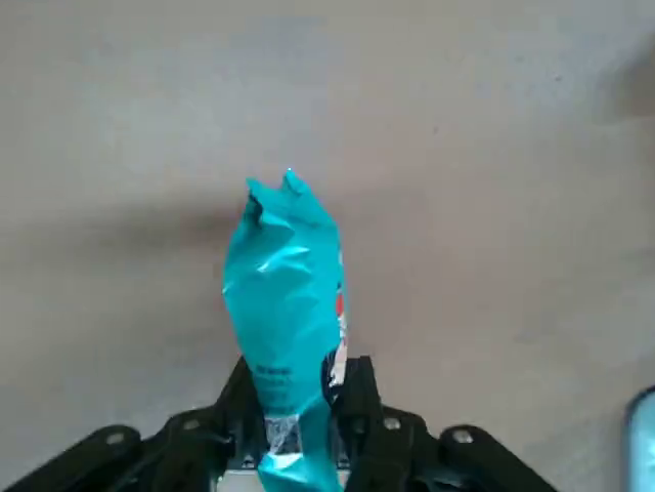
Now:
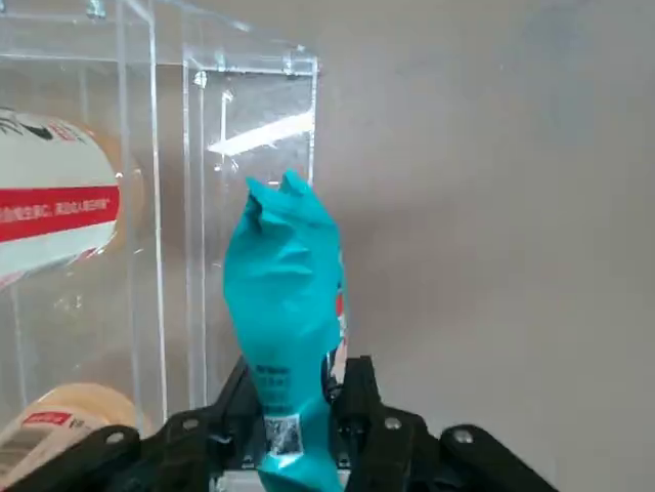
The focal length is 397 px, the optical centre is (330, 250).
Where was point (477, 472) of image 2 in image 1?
on the gripper
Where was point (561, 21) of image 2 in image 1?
[287, 25]
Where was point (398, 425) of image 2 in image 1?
on the gripper
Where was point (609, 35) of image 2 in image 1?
[344, 56]
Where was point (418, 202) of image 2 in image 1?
[83, 228]
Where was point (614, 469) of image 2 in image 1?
out of view
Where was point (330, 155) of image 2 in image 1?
out of view
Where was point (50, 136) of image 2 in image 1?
out of view
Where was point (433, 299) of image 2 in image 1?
[108, 358]
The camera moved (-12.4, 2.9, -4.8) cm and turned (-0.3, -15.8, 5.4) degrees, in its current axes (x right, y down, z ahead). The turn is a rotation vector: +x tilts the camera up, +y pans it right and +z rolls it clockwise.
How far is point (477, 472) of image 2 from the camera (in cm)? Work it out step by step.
Same point in image 1: it moves with the camera, so can't triangulate
Estimated depth ≈ 8.6 cm
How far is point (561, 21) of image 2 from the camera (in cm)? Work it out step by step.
Same point in image 1: (287, 25)
Lens distortion: small
Without the rotation = (287, 25) rotated by (0.3, 15.8, -5.4) degrees = (376, 22)
Shift in x = 376 - 561 = -185 px
Pixels from centre = 376 - 330 = 46 px
Depth = (focal length * move right - pixels from centre * move ahead) / shift = (397 * (-12.4) - 46 * (-4.8)) / (-185) = (-4922.8 - (-220.8)) / (-185) = -4702 / (-185) = 25.4 cm
